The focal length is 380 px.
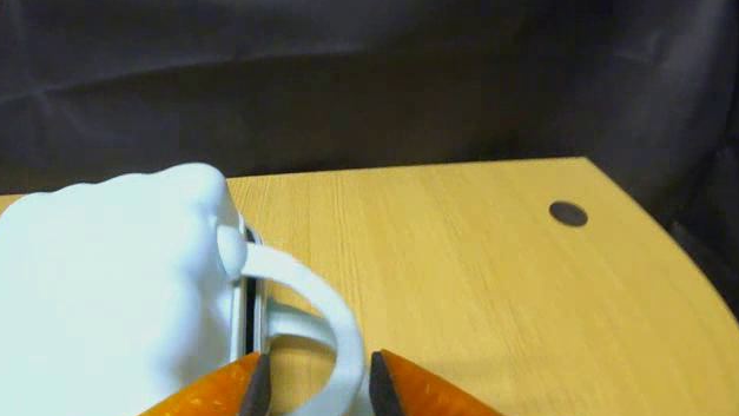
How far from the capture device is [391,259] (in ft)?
1.205

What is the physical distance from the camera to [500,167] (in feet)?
1.671

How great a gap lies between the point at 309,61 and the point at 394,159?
0.190 m

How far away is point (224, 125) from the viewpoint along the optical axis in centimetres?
42.7

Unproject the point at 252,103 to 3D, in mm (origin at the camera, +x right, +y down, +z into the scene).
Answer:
(-137, -143, 414)

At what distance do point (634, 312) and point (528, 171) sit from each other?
27.8cm

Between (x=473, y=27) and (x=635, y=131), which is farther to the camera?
(x=635, y=131)

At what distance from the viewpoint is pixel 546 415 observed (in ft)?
0.736

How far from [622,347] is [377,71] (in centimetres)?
42.8

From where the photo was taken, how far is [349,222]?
410 mm

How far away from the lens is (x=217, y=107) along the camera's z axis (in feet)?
1.342

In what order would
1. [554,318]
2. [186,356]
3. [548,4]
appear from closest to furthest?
[186,356]
[554,318]
[548,4]

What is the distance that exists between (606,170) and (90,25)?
80.9cm

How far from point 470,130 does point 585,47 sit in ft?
0.747

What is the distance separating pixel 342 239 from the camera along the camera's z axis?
38.9cm

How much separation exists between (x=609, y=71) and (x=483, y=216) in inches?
13.11

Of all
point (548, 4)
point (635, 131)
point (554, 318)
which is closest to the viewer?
point (554, 318)

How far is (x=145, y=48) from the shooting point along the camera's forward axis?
0.340 m

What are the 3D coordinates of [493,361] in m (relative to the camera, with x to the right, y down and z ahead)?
(0.104, 0.141, 0.271)

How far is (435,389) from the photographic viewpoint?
113mm

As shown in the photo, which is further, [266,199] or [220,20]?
[266,199]

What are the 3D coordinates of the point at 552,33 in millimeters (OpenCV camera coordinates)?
(250, -257, 403)

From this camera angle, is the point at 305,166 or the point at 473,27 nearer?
the point at 473,27
